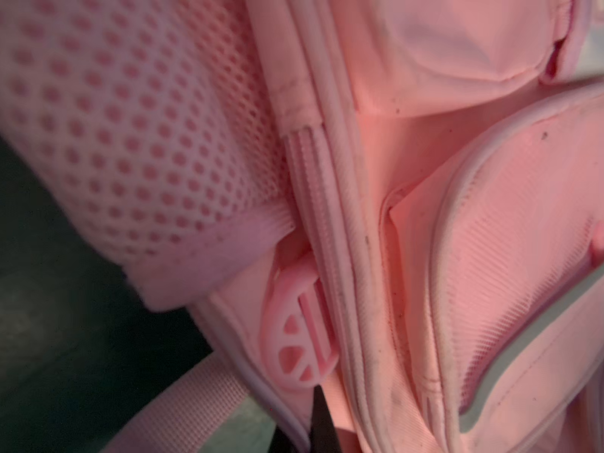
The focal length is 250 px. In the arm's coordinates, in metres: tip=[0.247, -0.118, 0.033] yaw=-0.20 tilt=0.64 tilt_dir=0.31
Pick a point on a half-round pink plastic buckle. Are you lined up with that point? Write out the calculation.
Half-round pink plastic buckle: at (299, 337)
Going straight down, the gripper lands at: (305, 376)
Gap right in the image ~ -0.006 m
Gap up in the image ~ 0.019 m
Image right, in the arm's axes = (cos(yaw), sin(yaw)) = (cos(-0.20), sin(-0.20)) = (0.980, -0.199)
Image up, in the arm's axes = (-sin(yaw), cos(yaw)) = (0.199, 0.980)
Move = gap right * image right + gap up * image up = -0.006 * (0.980, -0.199) + 0.019 * (0.199, 0.980) = (-0.002, 0.020) m
New position = tip + move = (0.247, -0.118) + (-0.002, 0.020) = (0.245, -0.098) m
Distance to move = sqrt((-0.002)**2 + 0.020**2) = 0.02010 m
Lined up (within 0.02 m)? 0.02010 >= 0.02, so no
